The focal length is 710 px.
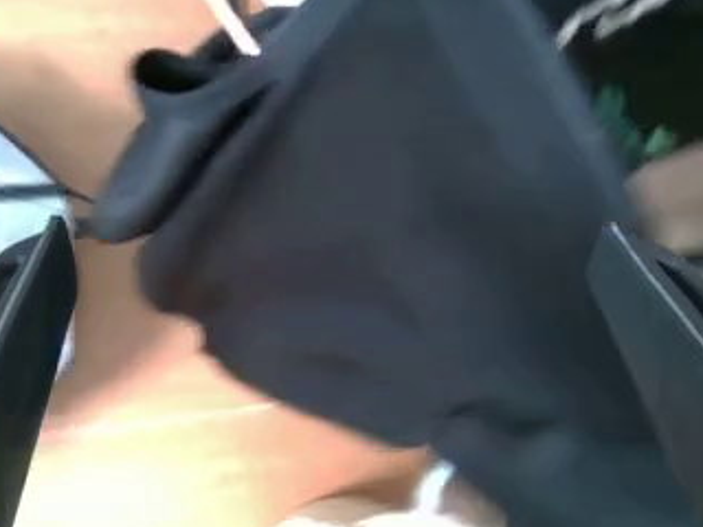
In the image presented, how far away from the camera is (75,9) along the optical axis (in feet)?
3.866

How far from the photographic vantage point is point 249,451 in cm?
127.5

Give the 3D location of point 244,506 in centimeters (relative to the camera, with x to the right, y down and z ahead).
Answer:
(-19.7, 44.7, 127.1)

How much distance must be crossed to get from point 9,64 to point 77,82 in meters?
0.112

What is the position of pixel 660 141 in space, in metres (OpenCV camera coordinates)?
(0.277, -0.110, 0.672)

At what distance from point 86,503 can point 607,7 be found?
1102 mm

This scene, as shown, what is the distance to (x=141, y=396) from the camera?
121.8 centimetres

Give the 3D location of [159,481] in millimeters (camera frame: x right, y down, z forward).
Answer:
(-345, 392, 1225)

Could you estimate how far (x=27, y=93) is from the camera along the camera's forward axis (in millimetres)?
1143

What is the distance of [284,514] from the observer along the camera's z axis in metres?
1.293

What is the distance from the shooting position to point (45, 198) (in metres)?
0.975

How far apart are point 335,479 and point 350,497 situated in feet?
0.146

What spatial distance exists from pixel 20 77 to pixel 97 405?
573mm

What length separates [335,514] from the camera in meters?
1.181

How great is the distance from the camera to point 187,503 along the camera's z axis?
4.066ft

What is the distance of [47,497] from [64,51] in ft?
2.523

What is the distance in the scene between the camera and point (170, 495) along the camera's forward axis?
48.43 inches
